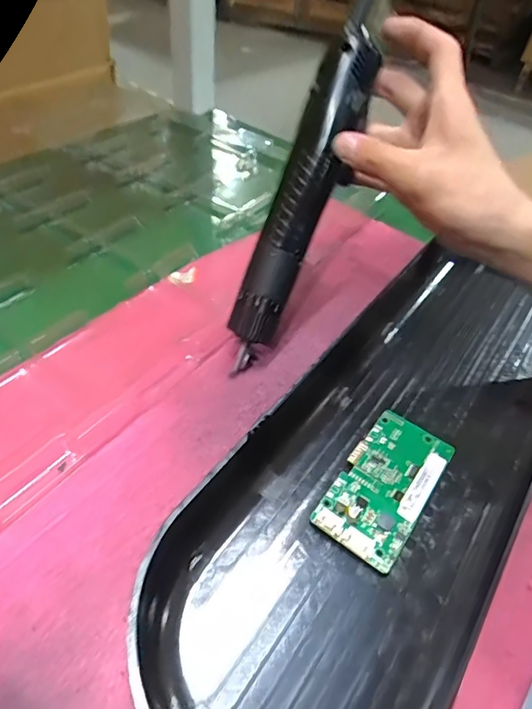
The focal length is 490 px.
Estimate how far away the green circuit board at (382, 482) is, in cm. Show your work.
Edge pixels: (418, 426), (346, 548)
True span across the line of sight ≈ 8.2 cm
Apparent span = √((418 - 346)² + (548 - 426)²) = 142 px
Distance = focal length × true span / apparent span = 490 × 8.2 / 142 = 28.3 cm
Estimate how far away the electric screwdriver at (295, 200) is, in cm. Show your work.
Edge pixels: (363, 24), (238, 373)
True span across the line of sight ≈ 24.5 cm
Apparent span = √((363 - 238)² + (373 - 24)²) = 371 px
Distance = focal length × true span / apparent span = 490 × 24.5 / 371 = 32.4 cm
